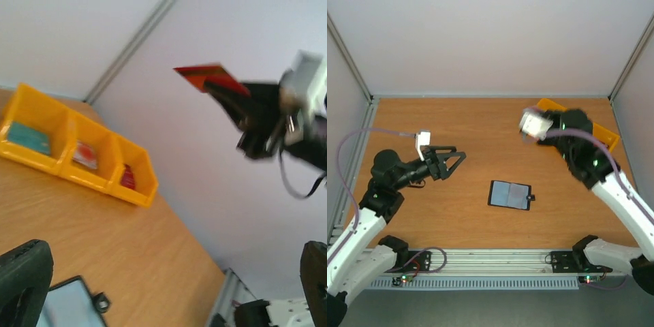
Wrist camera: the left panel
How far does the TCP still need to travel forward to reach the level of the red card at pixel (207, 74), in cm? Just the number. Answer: 23.6
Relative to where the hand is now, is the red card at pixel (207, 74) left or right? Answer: right
